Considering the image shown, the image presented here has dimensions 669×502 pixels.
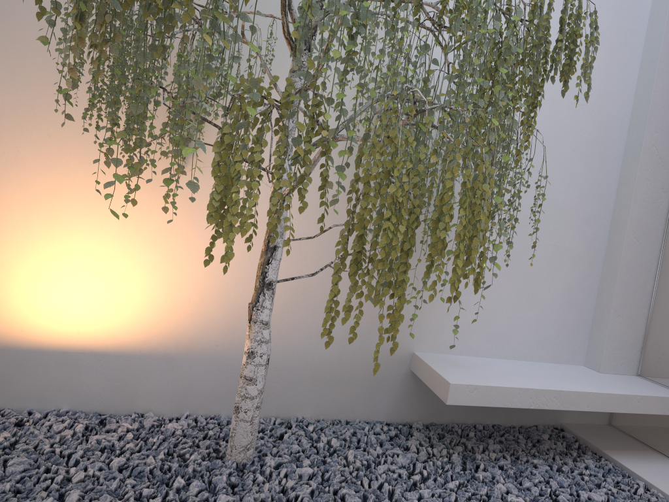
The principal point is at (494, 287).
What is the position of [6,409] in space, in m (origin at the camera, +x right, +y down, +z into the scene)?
(-2.15, 0.54, 2.46)

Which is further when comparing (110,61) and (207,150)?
(207,150)

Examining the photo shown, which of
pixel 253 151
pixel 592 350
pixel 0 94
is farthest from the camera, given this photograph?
pixel 592 350

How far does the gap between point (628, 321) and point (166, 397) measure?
2601 millimetres

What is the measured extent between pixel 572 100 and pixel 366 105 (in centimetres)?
149

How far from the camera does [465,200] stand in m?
1.45

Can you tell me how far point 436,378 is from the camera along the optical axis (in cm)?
273

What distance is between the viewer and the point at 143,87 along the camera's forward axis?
2.02m

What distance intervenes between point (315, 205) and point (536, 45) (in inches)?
56.4

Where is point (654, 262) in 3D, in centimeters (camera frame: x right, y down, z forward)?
(105, -16, 351)

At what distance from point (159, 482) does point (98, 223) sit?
1.28m

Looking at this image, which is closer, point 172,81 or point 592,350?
point 172,81

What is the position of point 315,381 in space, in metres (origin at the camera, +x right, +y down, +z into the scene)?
(-0.93, 0.50, 2.97)

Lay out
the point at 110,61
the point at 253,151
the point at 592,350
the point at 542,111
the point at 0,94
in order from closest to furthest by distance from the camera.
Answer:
the point at 253,151
the point at 110,61
the point at 0,94
the point at 542,111
the point at 592,350

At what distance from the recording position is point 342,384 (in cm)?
303

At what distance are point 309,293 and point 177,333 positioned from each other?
2.11 feet

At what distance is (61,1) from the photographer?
2.38 metres

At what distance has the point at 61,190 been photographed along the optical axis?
8.06ft

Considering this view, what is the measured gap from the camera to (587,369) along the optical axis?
3501mm

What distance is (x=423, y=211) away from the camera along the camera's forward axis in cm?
309

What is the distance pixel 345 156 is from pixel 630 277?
1.85m

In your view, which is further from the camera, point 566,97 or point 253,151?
point 566,97

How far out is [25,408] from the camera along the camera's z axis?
2495mm
